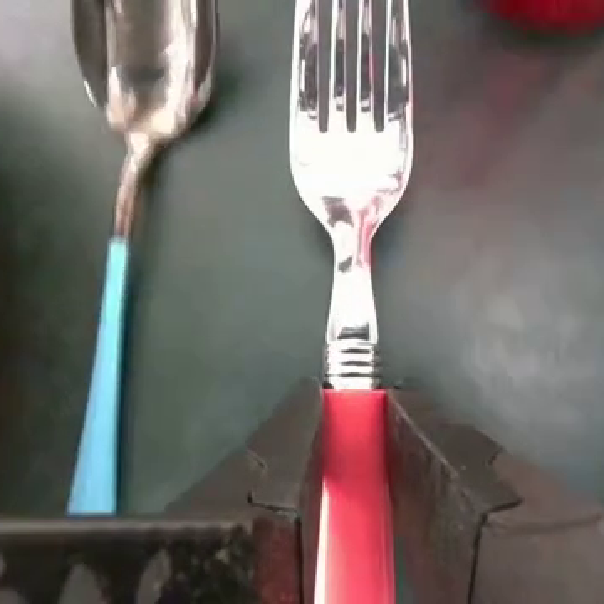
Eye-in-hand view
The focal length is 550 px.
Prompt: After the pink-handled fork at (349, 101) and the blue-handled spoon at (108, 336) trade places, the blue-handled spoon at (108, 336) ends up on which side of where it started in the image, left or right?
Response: Right

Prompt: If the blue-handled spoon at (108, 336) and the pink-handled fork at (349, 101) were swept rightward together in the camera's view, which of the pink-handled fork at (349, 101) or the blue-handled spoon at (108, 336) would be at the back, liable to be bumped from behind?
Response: The blue-handled spoon

